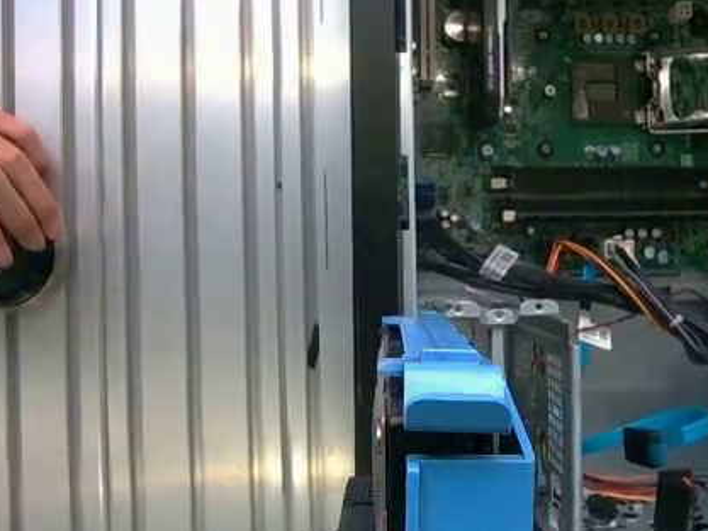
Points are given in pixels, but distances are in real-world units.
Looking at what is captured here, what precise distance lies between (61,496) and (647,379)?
402mm

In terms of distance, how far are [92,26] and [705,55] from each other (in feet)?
1.331

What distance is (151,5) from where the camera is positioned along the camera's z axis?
0.457 meters

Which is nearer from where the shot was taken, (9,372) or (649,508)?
(649,508)

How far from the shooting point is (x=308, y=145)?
459mm

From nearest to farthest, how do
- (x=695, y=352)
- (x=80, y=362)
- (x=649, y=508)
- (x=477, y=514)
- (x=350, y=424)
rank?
(x=477, y=514) < (x=350, y=424) < (x=695, y=352) < (x=649, y=508) < (x=80, y=362)

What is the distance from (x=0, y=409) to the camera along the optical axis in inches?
18.05

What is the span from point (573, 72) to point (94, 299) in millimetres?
351

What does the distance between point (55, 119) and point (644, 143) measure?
39.3 cm

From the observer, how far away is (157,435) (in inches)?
18.05

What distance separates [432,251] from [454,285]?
0.029 m

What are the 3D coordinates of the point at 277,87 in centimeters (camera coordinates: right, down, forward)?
(-5.2, -12.1, 45.9)

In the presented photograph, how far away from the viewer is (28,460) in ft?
1.505

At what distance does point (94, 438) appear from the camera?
1.502 ft

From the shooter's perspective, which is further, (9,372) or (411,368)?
(9,372)

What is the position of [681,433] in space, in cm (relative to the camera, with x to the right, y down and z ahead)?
(13.3, 6.8, 26.7)

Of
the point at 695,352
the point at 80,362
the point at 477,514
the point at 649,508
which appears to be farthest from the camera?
the point at 80,362

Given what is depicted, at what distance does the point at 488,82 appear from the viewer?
14.38 inches

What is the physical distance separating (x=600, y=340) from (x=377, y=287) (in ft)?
0.586

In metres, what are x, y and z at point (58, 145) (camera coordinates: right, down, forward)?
(-0.197, -0.081, 0.458)

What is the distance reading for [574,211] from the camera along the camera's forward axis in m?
0.423

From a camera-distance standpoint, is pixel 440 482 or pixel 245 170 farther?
pixel 245 170

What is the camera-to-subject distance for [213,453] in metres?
0.459
